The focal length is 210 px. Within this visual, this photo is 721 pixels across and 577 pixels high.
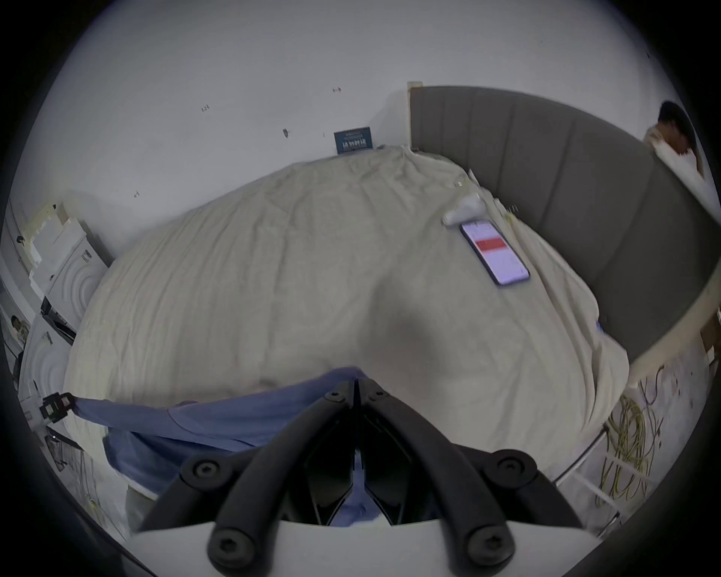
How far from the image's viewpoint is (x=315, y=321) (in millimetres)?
320

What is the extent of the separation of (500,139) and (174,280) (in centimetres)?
90.6

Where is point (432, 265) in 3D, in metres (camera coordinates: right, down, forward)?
(0.123, -0.042, 0.354)

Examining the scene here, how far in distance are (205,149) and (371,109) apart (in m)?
0.832

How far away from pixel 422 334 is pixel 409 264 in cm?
13.0

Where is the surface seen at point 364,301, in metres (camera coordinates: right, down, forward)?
(0.005, 0.018, 0.328)

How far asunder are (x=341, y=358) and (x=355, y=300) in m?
0.095

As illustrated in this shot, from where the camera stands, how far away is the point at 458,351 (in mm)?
259

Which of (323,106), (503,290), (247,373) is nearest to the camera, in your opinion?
(247,373)

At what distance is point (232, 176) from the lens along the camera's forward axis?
864 millimetres

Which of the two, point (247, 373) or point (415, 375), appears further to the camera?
point (247, 373)

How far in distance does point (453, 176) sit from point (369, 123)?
612 mm

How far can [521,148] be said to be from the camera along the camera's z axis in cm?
29.7

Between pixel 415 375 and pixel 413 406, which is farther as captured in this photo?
pixel 415 375

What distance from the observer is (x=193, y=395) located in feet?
0.833

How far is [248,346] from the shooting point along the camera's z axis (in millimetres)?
306

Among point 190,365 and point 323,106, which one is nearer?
point 190,365

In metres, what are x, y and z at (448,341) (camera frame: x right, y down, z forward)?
(0.120, 0.071, 0.271)

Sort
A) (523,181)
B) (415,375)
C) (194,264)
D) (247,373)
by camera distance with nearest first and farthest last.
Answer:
(415,375), (247,373), (523,181), (194,264)

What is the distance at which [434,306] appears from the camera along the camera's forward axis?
12.04 inches

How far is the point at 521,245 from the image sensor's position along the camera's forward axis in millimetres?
339

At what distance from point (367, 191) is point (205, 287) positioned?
18.89 inches

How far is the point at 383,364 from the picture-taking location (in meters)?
0.265
